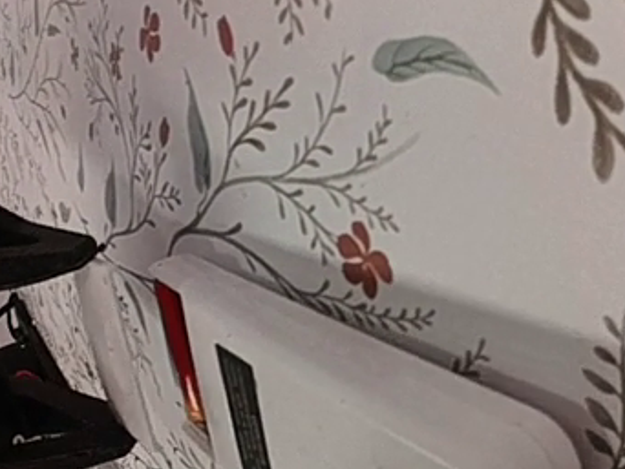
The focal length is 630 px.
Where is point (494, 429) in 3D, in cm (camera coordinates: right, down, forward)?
(2.4, 2.6, 7.7)

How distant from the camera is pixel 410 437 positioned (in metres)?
0.08

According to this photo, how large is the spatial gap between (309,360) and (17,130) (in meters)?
0.39

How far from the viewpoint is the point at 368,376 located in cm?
9.5

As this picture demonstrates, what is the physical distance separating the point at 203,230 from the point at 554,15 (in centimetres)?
11.8

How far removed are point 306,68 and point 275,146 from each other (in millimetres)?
20

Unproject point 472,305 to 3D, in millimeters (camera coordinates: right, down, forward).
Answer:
(24, 11, 92)

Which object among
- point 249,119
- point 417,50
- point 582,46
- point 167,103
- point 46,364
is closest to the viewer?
point 582,46

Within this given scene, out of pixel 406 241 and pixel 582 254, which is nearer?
pixel 582 254

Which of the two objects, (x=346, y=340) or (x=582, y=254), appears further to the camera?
(x=346, y=340)

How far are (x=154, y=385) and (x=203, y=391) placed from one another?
0.12 metres

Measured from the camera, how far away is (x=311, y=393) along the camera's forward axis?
100 mm

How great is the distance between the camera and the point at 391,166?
10.1 centimetres

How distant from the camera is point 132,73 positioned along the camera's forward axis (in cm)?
19.1

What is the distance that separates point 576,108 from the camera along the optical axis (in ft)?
0.23

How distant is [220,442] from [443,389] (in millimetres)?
78

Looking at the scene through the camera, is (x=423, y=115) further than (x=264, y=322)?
No

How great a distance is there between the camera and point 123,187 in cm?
22.2

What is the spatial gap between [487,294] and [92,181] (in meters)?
0.21

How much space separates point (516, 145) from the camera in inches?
3.11

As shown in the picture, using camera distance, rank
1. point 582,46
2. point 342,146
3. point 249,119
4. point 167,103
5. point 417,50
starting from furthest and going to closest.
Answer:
point 167,103
point 249,119
point 342,146
point 417,50
point 582,46

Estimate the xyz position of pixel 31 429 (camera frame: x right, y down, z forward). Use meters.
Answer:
(-0.095, 0.061, 0.186)

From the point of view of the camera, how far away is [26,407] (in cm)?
18.8
